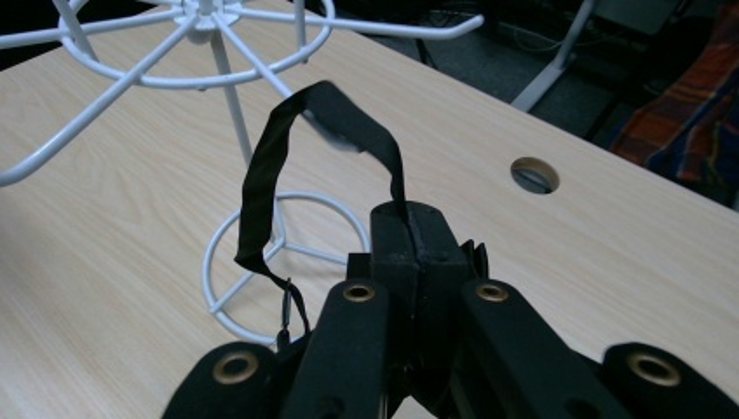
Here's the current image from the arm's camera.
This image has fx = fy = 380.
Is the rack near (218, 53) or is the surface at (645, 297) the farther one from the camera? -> the surface at (645, 297)
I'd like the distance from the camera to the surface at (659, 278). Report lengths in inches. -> 12.6 inches
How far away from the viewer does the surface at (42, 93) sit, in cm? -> 41.5 centimeters
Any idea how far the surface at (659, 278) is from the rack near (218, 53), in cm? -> 37.1 centimeters
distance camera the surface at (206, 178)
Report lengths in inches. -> 14.0 inches
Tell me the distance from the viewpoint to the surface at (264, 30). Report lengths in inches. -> 19.8 inches
